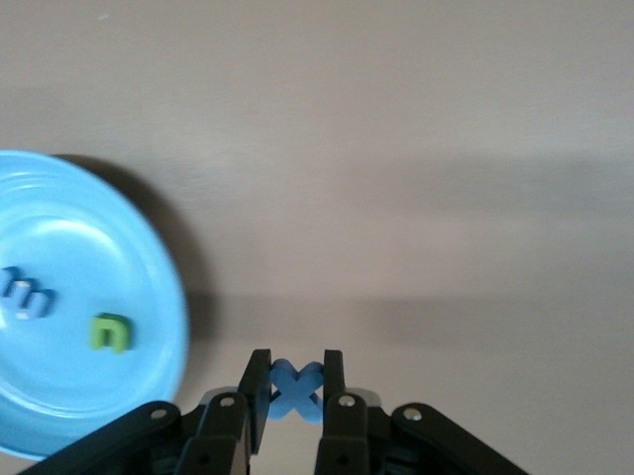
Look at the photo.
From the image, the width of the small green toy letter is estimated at 2.4 centimeters.
